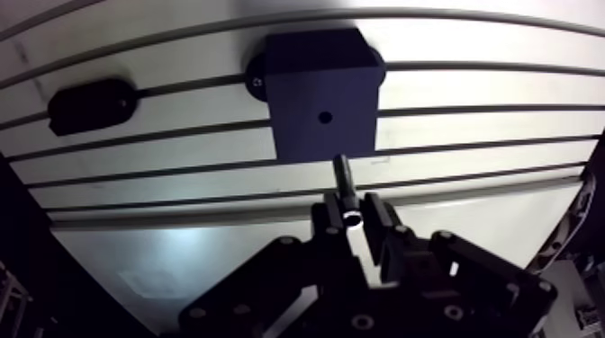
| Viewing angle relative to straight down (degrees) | 43° |
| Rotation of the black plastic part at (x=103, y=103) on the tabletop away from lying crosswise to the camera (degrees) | 0° |
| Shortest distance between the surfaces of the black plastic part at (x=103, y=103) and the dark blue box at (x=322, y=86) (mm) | 128 mm |
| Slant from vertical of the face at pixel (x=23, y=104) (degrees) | 90° |
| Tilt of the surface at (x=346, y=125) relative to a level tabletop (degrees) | 2° |
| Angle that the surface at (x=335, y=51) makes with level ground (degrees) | 89° |
